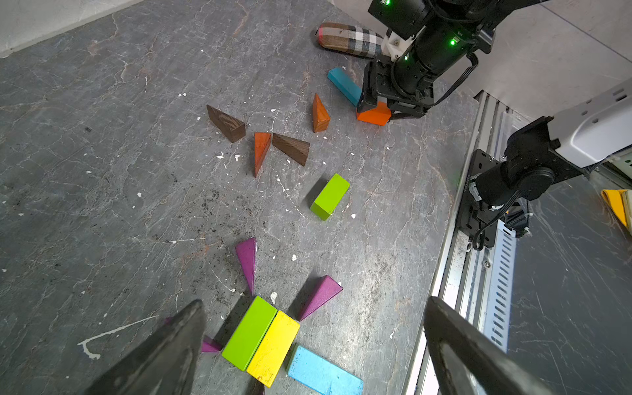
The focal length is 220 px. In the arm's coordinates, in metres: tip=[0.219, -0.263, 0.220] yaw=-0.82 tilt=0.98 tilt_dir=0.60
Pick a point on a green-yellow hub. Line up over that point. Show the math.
Green-yellow hub: at (264, 341)
Where the gripper would land: (282, 314)
Offset right in the picture ≈ -0.018 m
Offset up in the picture ≈ -0.023 m
Picture right, in the arm's axes = (cos(yaw), sin(yaw)) = (cos(-0.82), sin(-0.82)) = (0.682, -0.731)
Picture up, in the arm's axes = (-sin(yaw), cos(yaw)) = (0.731, 0.682)
Move = offset right × picture right + offset up × picture up = -0.018 × (0.682, -0.731) + (-0.023) × (0.731, 0.682) = (-0.029, -0.003) m
New position = tip + move = (0.219, -0.263) + (-0.029, -0.003) = (0.190, -0.266) m
Length of the move = √((-0.029)² + (-0.003)²) = 0.029 m
Lined up to begin with (within 0.02 m)? 0.029 ≥ 0.02, so no
